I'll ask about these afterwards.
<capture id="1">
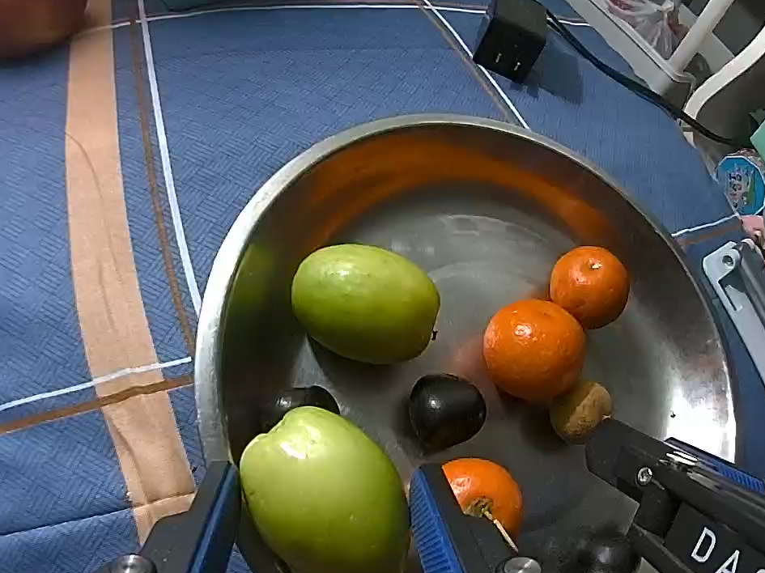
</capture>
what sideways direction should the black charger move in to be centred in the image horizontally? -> left
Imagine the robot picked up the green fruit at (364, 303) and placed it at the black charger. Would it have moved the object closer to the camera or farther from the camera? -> farther
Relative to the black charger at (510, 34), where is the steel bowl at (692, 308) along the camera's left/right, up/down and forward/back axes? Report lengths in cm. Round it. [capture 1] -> right: 6 cm / down: 17 cm / back: 5 cm
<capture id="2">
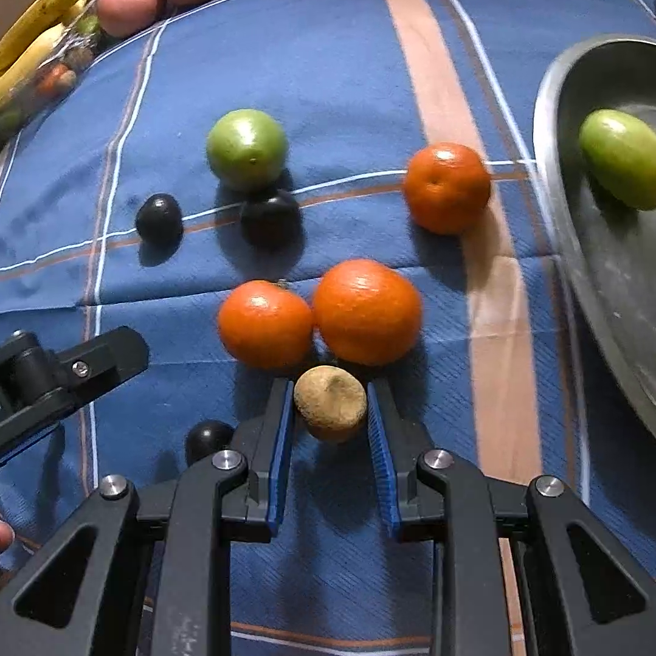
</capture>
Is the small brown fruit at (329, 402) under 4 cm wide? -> yes
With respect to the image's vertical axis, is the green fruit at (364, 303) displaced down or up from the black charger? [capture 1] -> down
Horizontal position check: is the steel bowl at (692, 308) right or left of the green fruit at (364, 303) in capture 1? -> right
